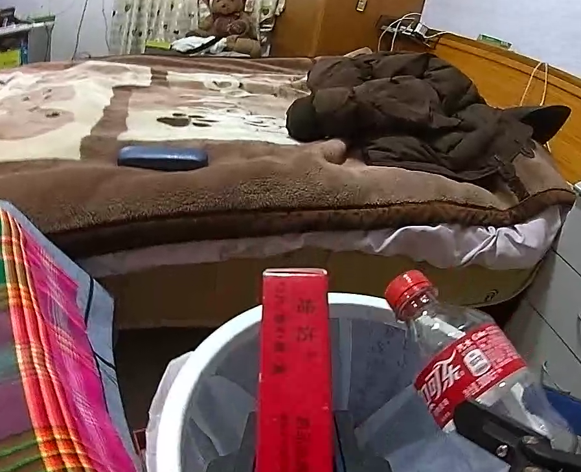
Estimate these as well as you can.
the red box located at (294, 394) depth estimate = 8 centimetres.
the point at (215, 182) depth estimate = 53 centimetres.
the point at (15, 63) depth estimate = 166 centimetres.
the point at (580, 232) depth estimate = 66 centimetres.
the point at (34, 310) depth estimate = 23 centimetres.
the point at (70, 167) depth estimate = 52 centimetres.
